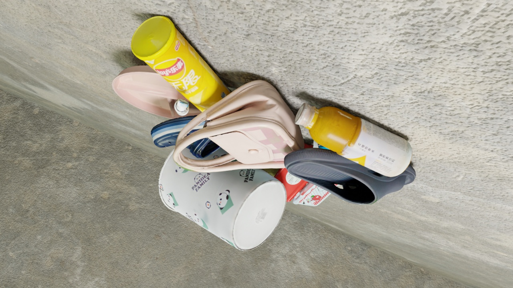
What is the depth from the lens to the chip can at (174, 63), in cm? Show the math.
Edges: (141, 23), (211, 106)
Real span across the view ≈ 17.9 cm
Span in pixels = sqrt((211 - 141)^2 + (106 - 23)^2) = 109 px
Focal length ≈ 370 px
Depth = focal length * real span / span in pixels = 370 * 17.9 / 109 = 60.8 cm
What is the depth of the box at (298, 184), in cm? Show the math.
Edges: (313, 141), (313, 206)
Real span across the view ≈ 16.2 cm
Span in pixels = 206 - 141 = 65 px
Depth = focal length * real span / span in pixels = 370 * 16.2 / 65 = 92.2 cm
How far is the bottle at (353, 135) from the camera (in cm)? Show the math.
Edges: (297, 111), (409, 165)
Real span across the view ≈ 19.8 cm
Span in pixels = sqrt((409 - 297)^2 + (165 - 111)^2) = 124 px
Depth = focal length * real span / span in pixels = 370 * 19.8 / 124 = 59.1 cm
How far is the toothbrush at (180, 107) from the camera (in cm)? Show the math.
Edges: (181, 99), (181, 116)
Real span across the view ≈ 3.2 cm
Span in pixels = 116 - 99 = 17 px
Depth = focal length * real span / span in pixels = 370 * 3.2 / 17 = 69.6 cm
